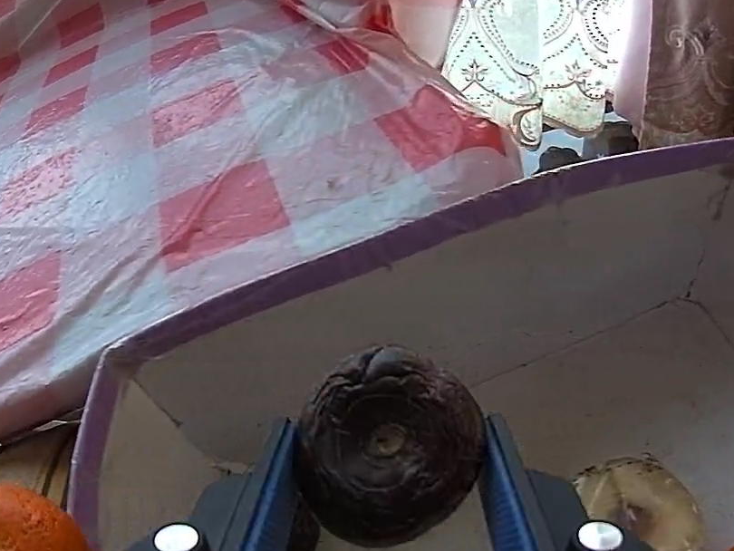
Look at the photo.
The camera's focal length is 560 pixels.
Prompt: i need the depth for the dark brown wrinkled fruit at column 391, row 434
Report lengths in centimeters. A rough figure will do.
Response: 11 cm

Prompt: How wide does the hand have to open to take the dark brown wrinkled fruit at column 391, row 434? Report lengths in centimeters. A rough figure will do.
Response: 4 cm

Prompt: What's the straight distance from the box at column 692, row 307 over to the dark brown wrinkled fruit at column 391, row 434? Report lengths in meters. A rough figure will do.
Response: 0.26 m

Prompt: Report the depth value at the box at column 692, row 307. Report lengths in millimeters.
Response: 295 mm

